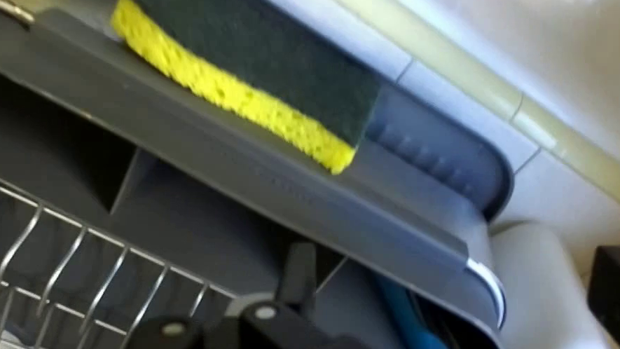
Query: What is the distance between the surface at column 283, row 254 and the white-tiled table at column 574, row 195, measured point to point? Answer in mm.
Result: 223
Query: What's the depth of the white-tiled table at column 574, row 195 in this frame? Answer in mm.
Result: 351
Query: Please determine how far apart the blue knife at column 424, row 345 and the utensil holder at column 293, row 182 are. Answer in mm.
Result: 107
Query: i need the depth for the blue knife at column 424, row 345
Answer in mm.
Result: 248
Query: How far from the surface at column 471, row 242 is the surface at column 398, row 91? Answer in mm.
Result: 91
